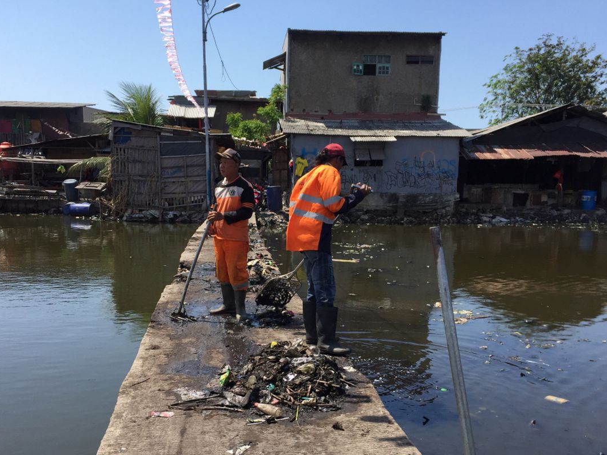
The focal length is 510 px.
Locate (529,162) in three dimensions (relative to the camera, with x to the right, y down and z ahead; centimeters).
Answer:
(885, -253, 1995)

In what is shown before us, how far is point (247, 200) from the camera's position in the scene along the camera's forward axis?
15.9 feet

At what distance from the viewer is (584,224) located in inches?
665

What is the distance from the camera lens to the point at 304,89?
60.9ft

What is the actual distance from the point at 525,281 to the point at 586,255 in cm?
365

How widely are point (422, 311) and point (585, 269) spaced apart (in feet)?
15.8

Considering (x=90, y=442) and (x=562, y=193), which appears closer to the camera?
(x=90, y=442)

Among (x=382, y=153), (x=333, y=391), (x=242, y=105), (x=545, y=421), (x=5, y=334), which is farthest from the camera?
(x=242, y=105)

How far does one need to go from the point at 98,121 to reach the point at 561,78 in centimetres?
2215

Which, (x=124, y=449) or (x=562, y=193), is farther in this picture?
(x=562, y=193)

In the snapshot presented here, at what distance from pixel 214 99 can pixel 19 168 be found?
31.6ft

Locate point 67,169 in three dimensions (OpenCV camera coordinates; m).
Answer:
(-8.93, -2.21, 18.95)

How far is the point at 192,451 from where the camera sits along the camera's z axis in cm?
256

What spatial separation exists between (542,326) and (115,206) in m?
13.7

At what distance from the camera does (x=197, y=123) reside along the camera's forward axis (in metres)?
23.9

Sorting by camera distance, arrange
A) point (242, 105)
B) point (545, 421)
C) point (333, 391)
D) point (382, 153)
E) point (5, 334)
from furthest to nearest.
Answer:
point (242, 105) → point (382, 153) → point (5, 334) → point (545, 421) → point (333, 391)

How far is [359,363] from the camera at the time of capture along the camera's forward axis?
483 cm

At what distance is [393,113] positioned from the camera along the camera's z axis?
1892 cm

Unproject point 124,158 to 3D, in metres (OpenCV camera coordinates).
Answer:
(-5.88, -2.25, 16.44)

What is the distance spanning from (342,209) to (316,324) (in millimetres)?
999

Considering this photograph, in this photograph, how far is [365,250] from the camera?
1154 cm

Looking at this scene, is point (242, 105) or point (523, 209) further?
point (242, 105)

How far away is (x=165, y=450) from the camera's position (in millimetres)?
2571
